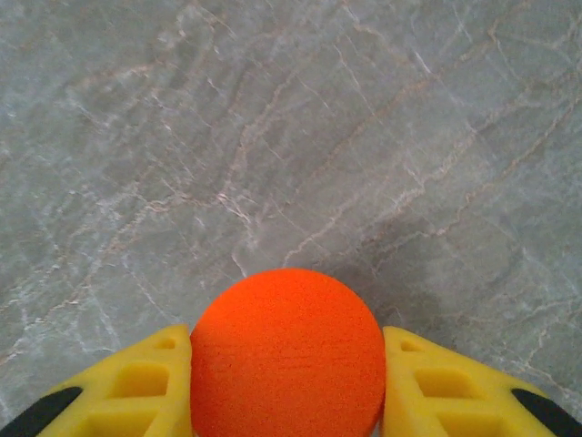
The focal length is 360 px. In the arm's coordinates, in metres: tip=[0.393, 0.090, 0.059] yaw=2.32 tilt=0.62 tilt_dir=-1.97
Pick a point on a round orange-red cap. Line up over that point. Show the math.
Round orange-red cap: pixel (287, 360)
Where the gripper would land: (296, 349)
Error right in the image ~ 0.004 m
Error up in the image ~ 0.003 m
Image right, in the arm's axes = (cos(yaw), sin(yaw)) = (cos(2.32), sin(2.32)) = (-0.681, 0.732)
Image up, in the arm's axes = (-sin(yaw), cos(yaw)) = (-0.732, -0.681)
Move = error right * image right + error up * image up = 0.004 * (-0.681, 0.732) + 0.003 * (-0.732, -0.681) = (-0.005, 0.001) m
Goal = tip + move = (0.393, 0.090) + (-0.005, 0.001) = (0.388, 0.091) m
Length of the move = sqrt((-0.005)**2 + 0.001**2) = 0.005 m
Lined up before the move (within 0.02 m)? 0.005 < 0.02, so yes
